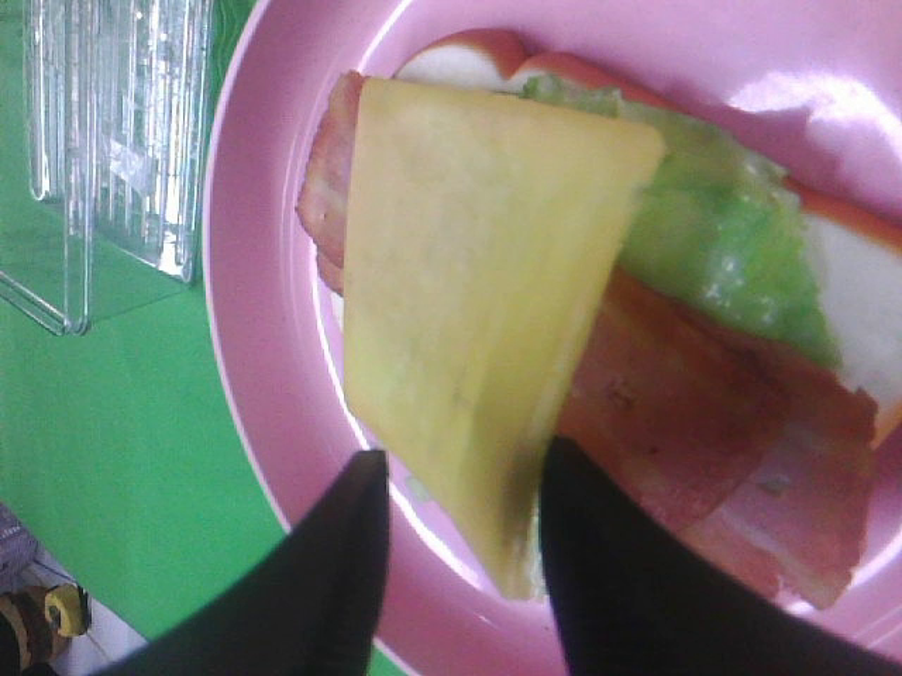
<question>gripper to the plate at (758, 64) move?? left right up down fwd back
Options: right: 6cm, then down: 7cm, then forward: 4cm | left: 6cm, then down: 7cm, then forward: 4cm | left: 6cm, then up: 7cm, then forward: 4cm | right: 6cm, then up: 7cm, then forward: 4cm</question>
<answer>right: 6cm, then up: 7cm, then forward: 4cm</answer>
